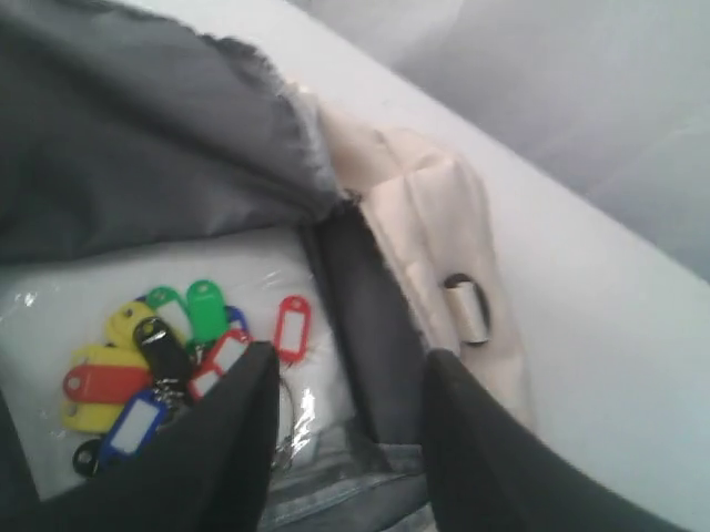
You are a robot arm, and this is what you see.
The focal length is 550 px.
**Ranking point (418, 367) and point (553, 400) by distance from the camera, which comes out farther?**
Probably point (553, 400).

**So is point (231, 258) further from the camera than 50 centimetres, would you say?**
Nope.

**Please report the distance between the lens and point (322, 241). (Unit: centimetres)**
I'd say 39.4 centimetres.

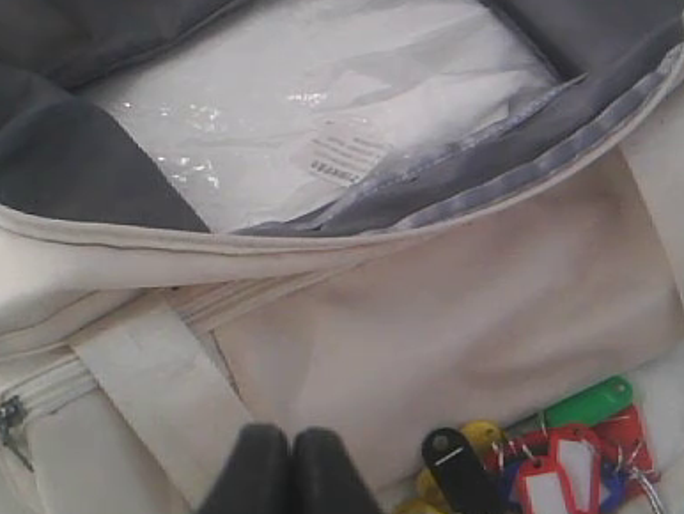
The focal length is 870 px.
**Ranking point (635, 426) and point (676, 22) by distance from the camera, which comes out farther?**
Probably point (635, 426).

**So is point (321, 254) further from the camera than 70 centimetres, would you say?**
Nope.

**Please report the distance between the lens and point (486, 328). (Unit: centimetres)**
I'd say 36.6 centimetres.

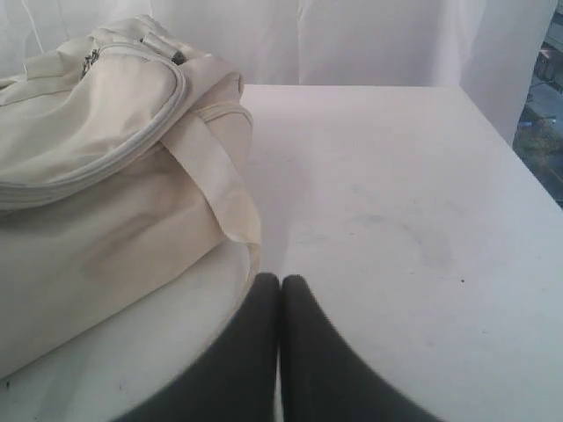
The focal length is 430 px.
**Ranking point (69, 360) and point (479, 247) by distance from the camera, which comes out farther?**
Probably point (479, 247).

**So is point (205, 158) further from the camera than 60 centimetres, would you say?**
Nope.

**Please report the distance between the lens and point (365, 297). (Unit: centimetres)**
I'd say 33.4 centimetres.

